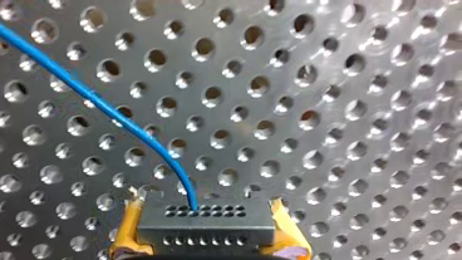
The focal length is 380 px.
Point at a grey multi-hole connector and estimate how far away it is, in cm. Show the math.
Pixel: (230, 227)
Edge pixels: (138, 224), (273, 224)
Size in the image = 273 - 138 = 135 px
Physical size: about 4.1 cm
Distance = focal length * physical size / size in the image = 380 * 4.1 / 135 = 11.5 cm
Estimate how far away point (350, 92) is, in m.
0.164
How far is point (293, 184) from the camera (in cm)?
18.4
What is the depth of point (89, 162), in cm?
17.7
